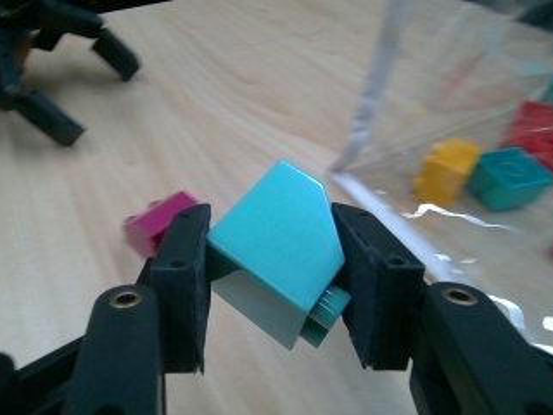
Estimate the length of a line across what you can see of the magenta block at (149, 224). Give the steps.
Real size: about 3.4 cm
Endpoints: (132, 246), (176, 194)
Size in pixels = sqrt((176 - 132)^2 + (246 - 194)^2) = 68 px
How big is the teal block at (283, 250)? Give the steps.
Real size: about 3.5 cm
Endpoints: (231, 209), (347, 300)
Size in pixels = sqrt((347 - 231)^2 + (300 - 209)^2) = 147 px
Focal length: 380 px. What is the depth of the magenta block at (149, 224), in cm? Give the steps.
Depth = focal length * real size / size in pixels = 380 * 3.4 / 68 = 19.0 cm
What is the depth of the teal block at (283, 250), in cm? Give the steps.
Depth = focal length * real size / size in pixels = 380 * 3.5 / 147 = 9.0 cm
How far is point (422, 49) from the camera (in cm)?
37.9
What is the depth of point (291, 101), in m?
0.31
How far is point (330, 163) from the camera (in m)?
0.26
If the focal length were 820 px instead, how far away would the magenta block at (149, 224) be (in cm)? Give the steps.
Depth = focal length * real size / size in pixels = 820 * 3.4 / 68 = 41.0 cm
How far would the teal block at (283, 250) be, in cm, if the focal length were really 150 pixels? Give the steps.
Depth = focal length * real size / size in pixels = 150 * 3.5 / 147 = 3.6 cm
